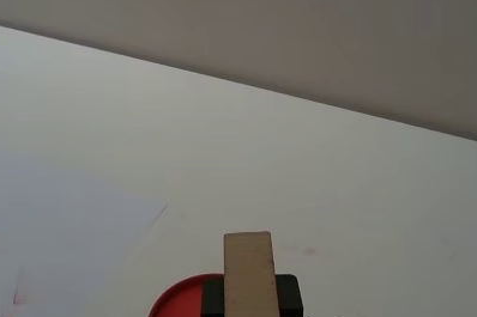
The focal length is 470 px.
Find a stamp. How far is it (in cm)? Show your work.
Position in the image: (251, 297)
Opposite edges: (224, 309), (278, 306)
Size in the image = √((278 − 224)² + (309 − 306)²) = 54 px
Actual size ≈ 1.7 cm
Distance from the camera = focal length × actual size / size in the image = 470 × 1.7 / 54 = 14.8 cm
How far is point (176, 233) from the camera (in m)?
0.282
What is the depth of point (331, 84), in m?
0.432
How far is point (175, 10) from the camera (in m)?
0.443
